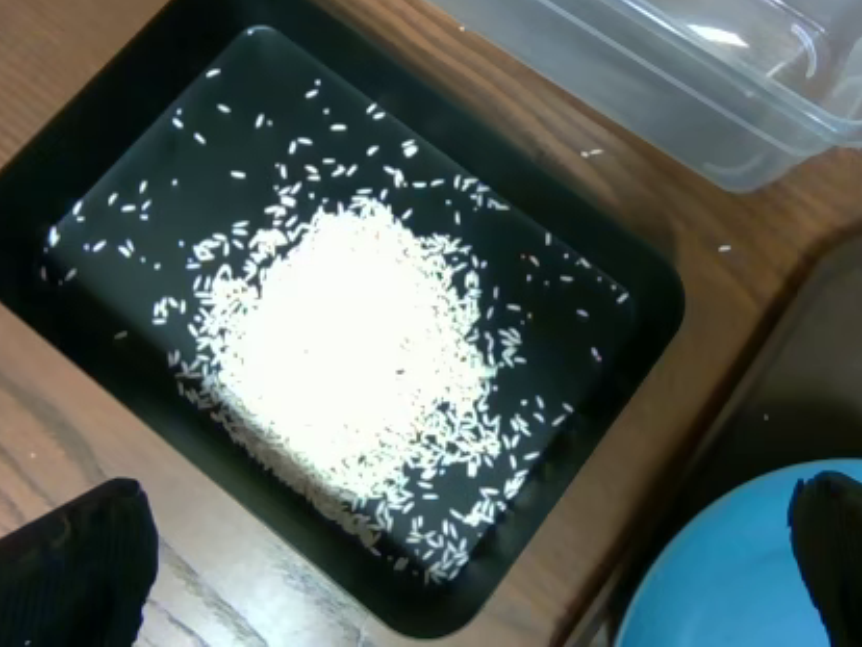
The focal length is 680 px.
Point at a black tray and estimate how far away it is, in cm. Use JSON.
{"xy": [240, 23], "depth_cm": 34.1}
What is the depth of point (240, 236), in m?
0.324
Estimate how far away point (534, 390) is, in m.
0.316
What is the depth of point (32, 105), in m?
0.336
